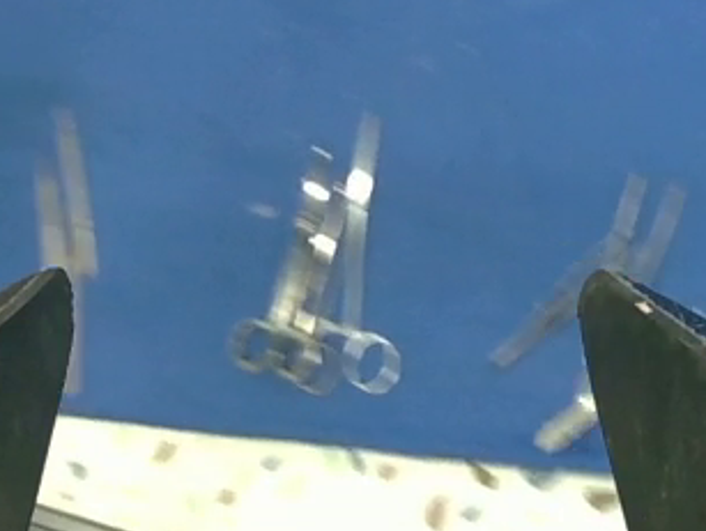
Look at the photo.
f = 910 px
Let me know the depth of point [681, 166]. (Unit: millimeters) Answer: 462
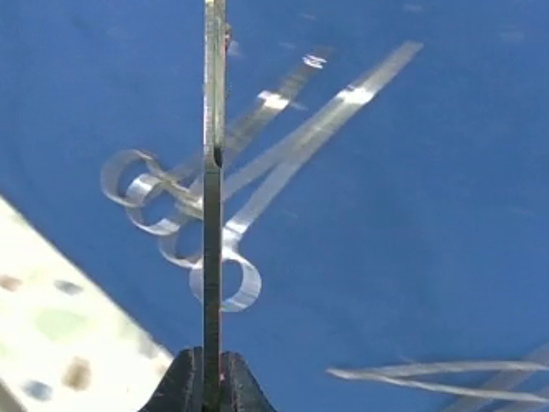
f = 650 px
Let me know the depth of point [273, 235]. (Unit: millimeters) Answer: 322
